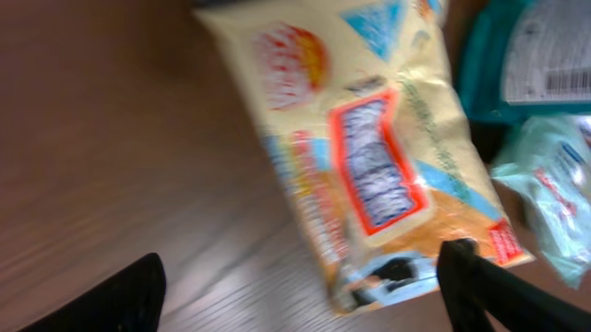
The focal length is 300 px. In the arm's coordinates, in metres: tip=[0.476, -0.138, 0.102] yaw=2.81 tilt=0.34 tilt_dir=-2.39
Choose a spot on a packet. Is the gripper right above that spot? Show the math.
Packet: at (542, 161)
Going straight down, the gripper lands at: (266, 197)
Gap right in the image ≈ 0.170 m
Gap up in the image ≈ 0.026 m
Image right, in the arm's axes = (cos(yaw), sin(yaw)) = (cos(2.81), sin(2.81)) = (-0.946, 0.326)
Image up, in the arm's axes = (-sin(yaw), cos(yaw)) = (-0.326, -0.946)
Move = gap right × image right + gap up × image up = 0.170 × (-0.946, 0.326) + 0.026 × (-0.326, -0.946) = (-0.169, 0.031) m
New position = tip + move = (0.476, -0.138) + (-0.169, 0.031) = (0.307, -0.107) m
Length of the move = √((-0.169)² + 0.031²) = 0.172 m
Lined up (within 0.02 m)? 0.172 ≥ 0.02, so no
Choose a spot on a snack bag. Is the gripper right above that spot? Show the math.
Snack bag: at (337, 61)
Going straight down, the gripper lands at: (266, 197)
Gap right in the image ≈ 0.032 m
Gap up in the image ≈ 0.080 m
Image right, in the arm's axes = (cos(yaw), sin(yaw)) = (cos(2.81), sin(2.81)) = (-0.946, 0.326)
Image up, in the arm's axes = (-sin(yaw), cos(yaw)) = (-0.326, -0.946)
Move = gap right × image right + gap up × image up = 0.032 × (-0.946, 0.326) + 0.080 × (-0.326, -0.946) = (-0.056, -0.065) m
New position = tip + move = (0.476, -0.138) + (-0.056, -0.065) = (0.420, -0.203) m
Length of the move = √((-0.056)² + (-0.065)²) = 0.086 m
Lined up (within 0.02 m)? 0.086 ≥ 0.02, so no
